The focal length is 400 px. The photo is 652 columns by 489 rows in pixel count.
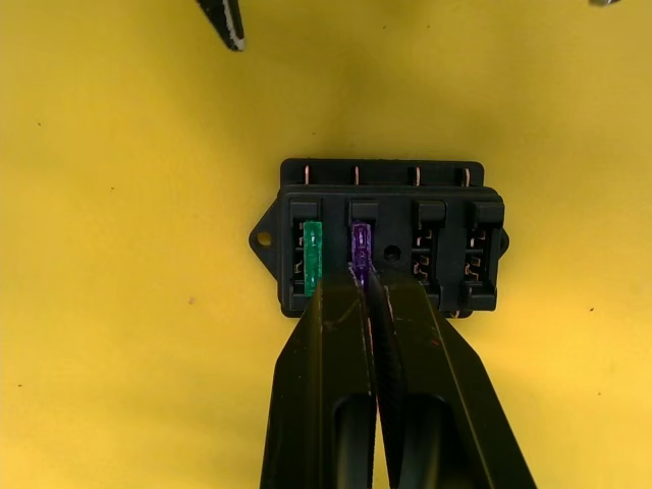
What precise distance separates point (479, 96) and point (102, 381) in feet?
0.541

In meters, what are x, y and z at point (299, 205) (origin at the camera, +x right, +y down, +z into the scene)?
(-0.008, -0.010, 0.109)

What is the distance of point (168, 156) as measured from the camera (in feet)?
0.421

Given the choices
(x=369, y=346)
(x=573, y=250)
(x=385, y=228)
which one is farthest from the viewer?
(x=573, y=250)

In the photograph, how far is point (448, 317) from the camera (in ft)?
0.443

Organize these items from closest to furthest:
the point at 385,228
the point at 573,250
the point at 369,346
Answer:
the point at 369,346
the point at 385,228
the point at 573,250

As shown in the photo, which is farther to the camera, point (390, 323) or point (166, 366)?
point (166, 366)

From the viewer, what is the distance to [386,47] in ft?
0.414

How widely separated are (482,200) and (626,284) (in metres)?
0.078

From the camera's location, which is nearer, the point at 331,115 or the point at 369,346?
the point at 369,346

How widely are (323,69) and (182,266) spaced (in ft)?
0.263

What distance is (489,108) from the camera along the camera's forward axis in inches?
5.21

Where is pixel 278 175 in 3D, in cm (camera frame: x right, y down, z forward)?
(-1.6, -2.2, 13.2)

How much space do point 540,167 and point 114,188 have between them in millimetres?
144

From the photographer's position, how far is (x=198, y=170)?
13.0 centimetres

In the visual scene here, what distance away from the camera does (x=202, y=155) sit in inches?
5.08

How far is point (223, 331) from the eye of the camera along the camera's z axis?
0.140 meters

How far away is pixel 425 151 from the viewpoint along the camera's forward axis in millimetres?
133

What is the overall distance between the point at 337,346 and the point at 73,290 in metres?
0.115

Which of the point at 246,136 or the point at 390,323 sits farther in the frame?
the point at 246,136

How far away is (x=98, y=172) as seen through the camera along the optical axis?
0.129 m

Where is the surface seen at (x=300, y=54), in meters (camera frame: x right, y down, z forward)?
(-0.008, -0.059, 0.124)
